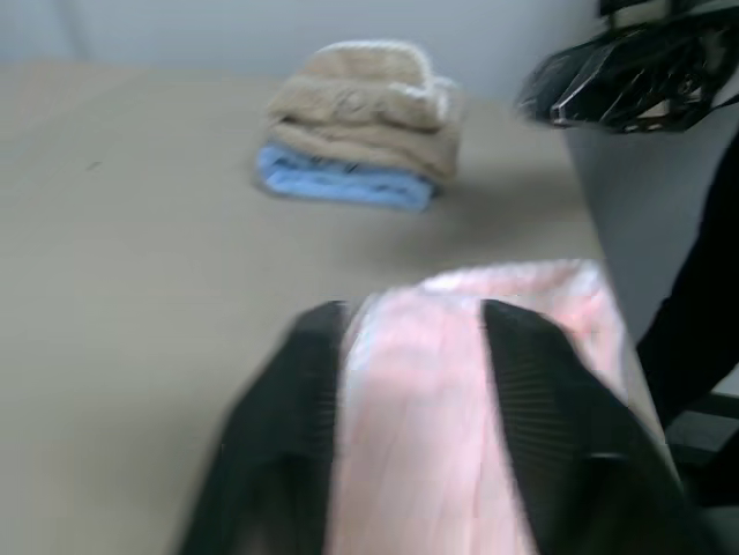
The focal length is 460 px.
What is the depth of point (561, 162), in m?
0.465
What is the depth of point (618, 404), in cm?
6.8
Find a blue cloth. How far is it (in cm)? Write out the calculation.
Location: (341, 179)
Opposite edges: (258, 164), (430, 201)
Size in the image = √((430 - 258)² + (201 - 164)²) = 176 px
Physical size ≈ 15.0 cm
Depth = focal length × physical size / size in the image = 460 × 15.0 / 176 = 39.2 cm
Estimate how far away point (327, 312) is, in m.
0.095
